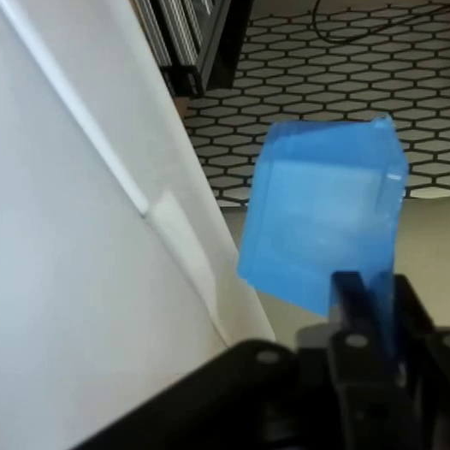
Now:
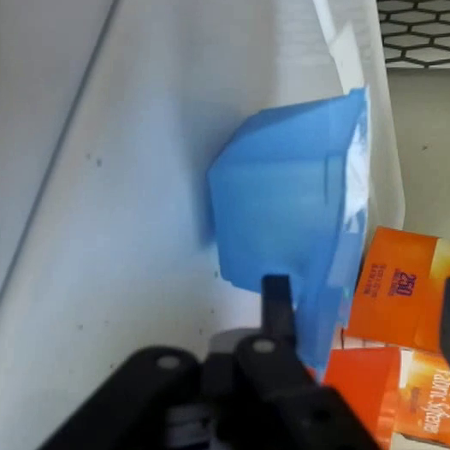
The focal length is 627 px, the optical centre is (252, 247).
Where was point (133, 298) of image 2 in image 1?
out of view
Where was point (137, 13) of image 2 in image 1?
out of view
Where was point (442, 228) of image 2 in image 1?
hidden
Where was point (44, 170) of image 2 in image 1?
out of view
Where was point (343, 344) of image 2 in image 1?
out of view
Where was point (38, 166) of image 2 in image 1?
out of view
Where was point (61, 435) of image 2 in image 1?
on the gripper
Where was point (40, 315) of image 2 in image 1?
out of view
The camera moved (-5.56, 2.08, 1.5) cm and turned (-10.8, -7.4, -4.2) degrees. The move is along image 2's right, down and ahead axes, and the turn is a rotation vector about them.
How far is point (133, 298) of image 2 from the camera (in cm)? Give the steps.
Match in image 1: out of view, so can't triangulate
Estimated depth ~ 19.1 cm
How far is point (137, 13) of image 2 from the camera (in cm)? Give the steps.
Match in image 1: out of view, so can't triangulate
Estimated depth ~ 17.3 cm
